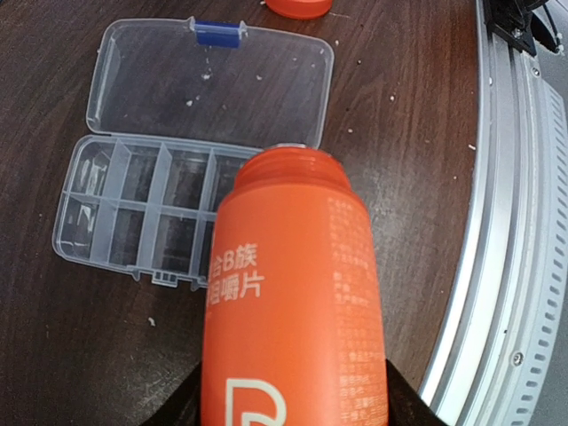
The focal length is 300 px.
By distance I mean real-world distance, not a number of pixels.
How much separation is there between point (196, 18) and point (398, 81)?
14.8cm

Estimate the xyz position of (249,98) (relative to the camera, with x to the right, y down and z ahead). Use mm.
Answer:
(-24, -71, 162)

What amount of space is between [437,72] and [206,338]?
9.03 inches

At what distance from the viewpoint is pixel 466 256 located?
6.52 inches

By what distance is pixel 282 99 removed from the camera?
0.542 feet

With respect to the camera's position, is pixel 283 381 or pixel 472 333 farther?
pixel 472 333

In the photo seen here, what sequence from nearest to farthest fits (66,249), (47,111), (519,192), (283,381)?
(283,381) → (66,249) → (47,111) → (519,192)

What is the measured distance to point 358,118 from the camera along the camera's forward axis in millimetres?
170

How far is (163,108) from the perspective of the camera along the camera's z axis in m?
0.15

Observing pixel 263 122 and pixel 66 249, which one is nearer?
pixel 66 249

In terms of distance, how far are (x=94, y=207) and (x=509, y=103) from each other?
0.32m

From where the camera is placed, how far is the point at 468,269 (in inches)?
6.47

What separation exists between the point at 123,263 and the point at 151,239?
0.02 m

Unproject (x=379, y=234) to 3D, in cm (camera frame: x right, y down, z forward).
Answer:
(4.8, 0.7, 15.9)

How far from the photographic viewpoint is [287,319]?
60mm

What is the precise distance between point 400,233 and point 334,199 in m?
0.10

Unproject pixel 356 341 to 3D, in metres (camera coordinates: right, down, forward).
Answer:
(0.014, 0.026, 0.062)

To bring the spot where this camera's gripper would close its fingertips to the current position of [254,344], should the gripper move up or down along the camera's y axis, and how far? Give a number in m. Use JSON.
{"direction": "up", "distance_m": 0.027}

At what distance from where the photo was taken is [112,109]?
0.490 ft

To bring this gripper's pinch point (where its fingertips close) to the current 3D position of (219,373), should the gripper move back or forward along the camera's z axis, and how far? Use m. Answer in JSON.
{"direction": "back", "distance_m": 0.033}

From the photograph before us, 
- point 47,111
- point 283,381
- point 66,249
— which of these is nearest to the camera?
point 283,381

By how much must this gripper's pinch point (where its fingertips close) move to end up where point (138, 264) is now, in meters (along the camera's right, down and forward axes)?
(-0.076, -0.032, 0.039)

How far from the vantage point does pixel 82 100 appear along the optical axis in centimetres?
14.8

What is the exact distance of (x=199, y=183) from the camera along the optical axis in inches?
5.75

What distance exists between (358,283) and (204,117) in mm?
131

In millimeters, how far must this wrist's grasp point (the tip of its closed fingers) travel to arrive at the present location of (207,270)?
68

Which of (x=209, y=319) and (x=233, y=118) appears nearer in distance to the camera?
(x=209, y=319)
